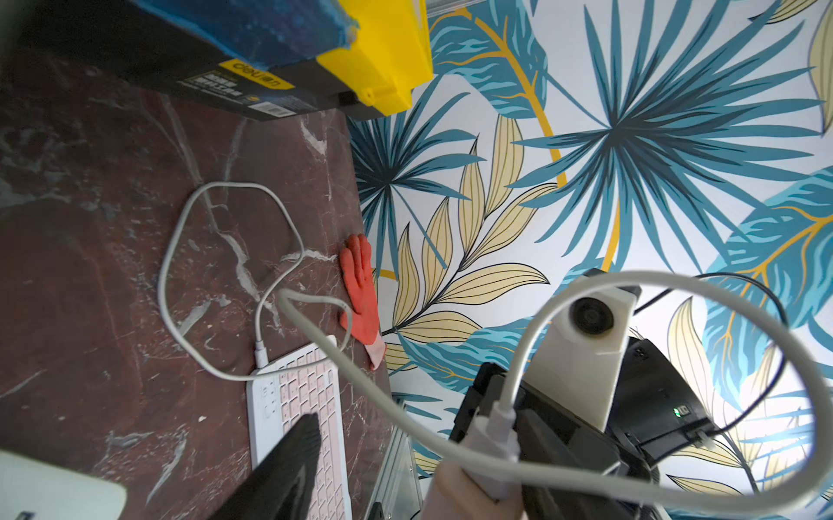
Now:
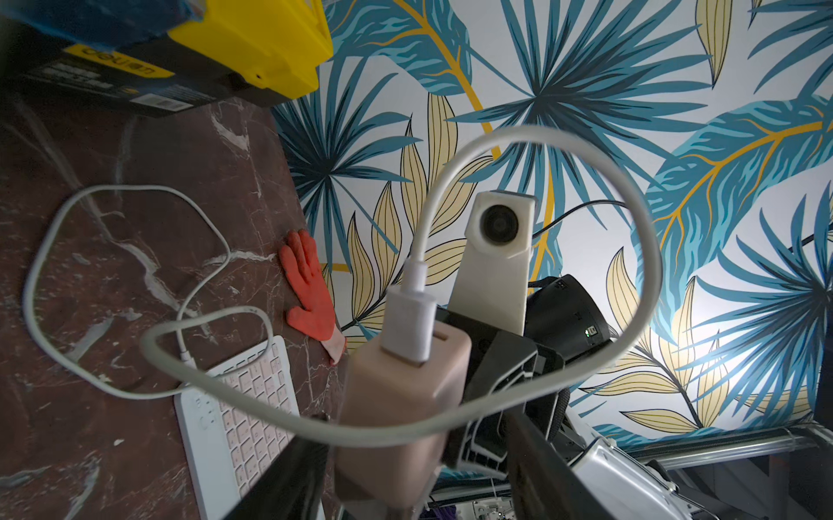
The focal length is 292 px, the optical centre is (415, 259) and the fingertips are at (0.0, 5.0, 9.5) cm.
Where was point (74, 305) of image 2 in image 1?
[184, 287]
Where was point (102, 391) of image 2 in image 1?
[201, 368]
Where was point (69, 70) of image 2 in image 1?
[215, 80]
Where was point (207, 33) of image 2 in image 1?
[348, 58]
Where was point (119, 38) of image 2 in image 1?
[276, 60]
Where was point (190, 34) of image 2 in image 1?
[333, 59]
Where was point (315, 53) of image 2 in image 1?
[419, 76]
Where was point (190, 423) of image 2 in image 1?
[257, 410]
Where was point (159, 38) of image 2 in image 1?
[308, 61]
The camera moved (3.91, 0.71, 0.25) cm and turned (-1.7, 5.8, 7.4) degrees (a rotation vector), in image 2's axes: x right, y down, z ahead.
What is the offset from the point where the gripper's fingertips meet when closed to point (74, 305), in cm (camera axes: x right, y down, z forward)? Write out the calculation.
Match in image 1: (184, 287)
Lens distortion: small
With the camera's turn undone = (184, 287) rotated by (1.7, -5.8, -7.4) degrees = (138, 315)
Disparity in x = 138 - 74 = 64 px
Pixels from centre = 138 - 415 = -277 px
Depth = (focal length * move right - pixels from centre * move ahead) / disparity = (292 * 3.91 - (-277) * 0.25) / 64 = (1141.72 - (-69.25)) / 64 = 1210.97 / 64 = 18.9 cm
Right of the camera: about -22.2 cm
Down from the camera: about 2.8 cm
From the fingertips = (right, down, depth) - fingertips = (-22.2, 2.8, 18.9) - (0.0, 5.0, 9.5) = (-22.2, -2.2, 9.4) cm
Between the fingers? no
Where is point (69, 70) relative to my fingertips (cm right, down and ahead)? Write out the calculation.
Match in image 1: (215, 80)
Lens distortion: small
With the camera's turn undone = (215, 80) rotated by (1.7, -5.8, -7.4) degrees = (139, 84)
Disparity in x = 139 - 69 = 70 px
Pixels from centre = 139 - 415 = -276 px
Depth = (focal length * move right - pixels from centre * move ahead) / disparity = (292 * 3.91 - (-276) * 0.25) / 70 = (1141.72 - (-69)) / 70 = 1210.72 / 70 = 17.3 cm
Right of the camera: about -20.6 cm
Down from the camera: about -10.5 cm
From the fingertips = (right, down, depth) - fingertips = (-20.6, -10.5, 17.3) - (0.0, 5.0, 9.5) = (-20.6, -15.5, 7.8) cm
Between the fingers? no
